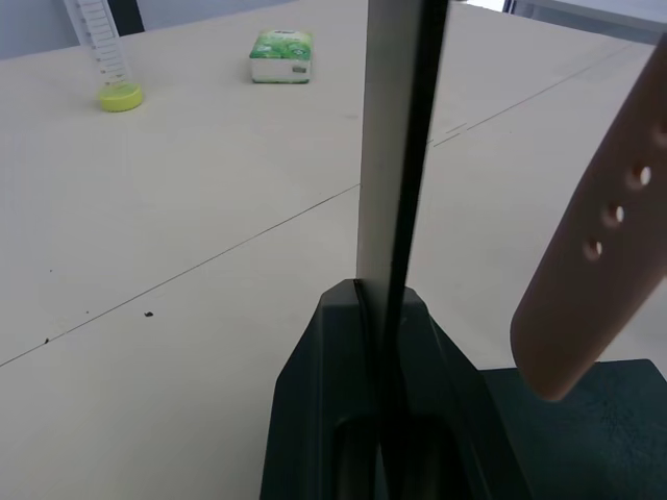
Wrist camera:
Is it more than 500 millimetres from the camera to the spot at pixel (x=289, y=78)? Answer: No
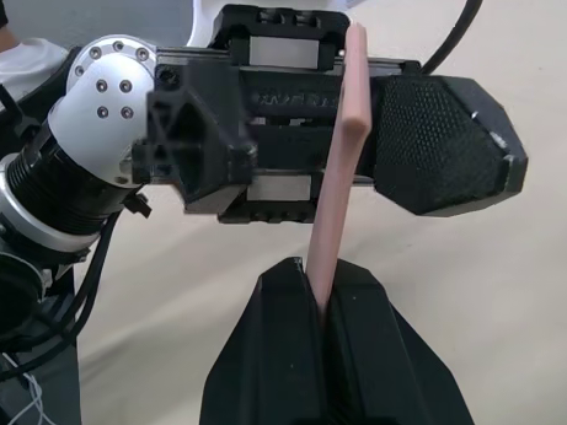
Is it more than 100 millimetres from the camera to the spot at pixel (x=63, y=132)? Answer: Yes
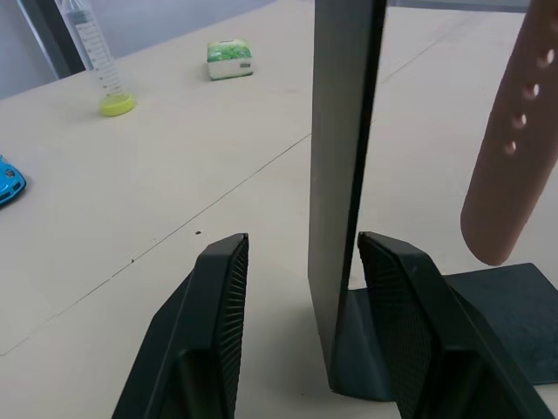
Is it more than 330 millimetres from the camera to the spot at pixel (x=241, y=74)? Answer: Yes
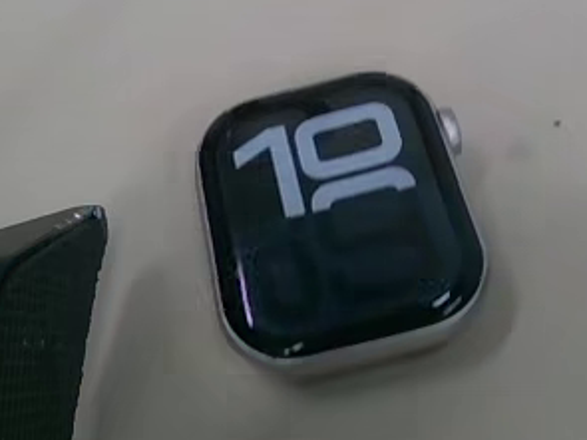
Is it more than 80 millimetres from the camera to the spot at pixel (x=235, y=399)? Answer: Yes
